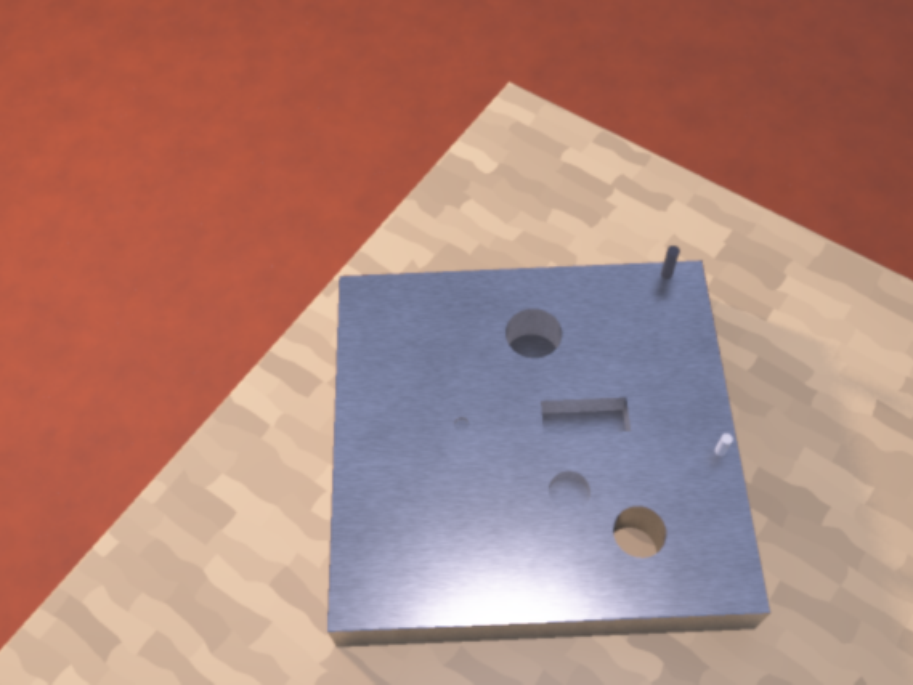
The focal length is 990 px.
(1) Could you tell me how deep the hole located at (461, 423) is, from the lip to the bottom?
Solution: 0.003 m
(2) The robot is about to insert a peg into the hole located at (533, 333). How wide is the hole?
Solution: 0.032 m
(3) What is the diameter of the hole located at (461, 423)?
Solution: 0.008 m
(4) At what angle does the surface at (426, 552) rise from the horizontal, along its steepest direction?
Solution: 0 degrees
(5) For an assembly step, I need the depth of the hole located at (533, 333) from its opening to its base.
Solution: 0.029 m
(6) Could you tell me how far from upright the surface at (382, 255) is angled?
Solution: 90 degrees
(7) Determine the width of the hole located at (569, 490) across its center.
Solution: 0.021 m
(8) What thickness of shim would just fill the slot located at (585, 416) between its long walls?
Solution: 0.020 m
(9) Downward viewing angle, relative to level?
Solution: 61 degrees
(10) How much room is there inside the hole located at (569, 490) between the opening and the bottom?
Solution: 0.009 m
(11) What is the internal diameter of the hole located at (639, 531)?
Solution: 0.026 m
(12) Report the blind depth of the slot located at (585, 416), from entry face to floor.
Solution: 0.016 m
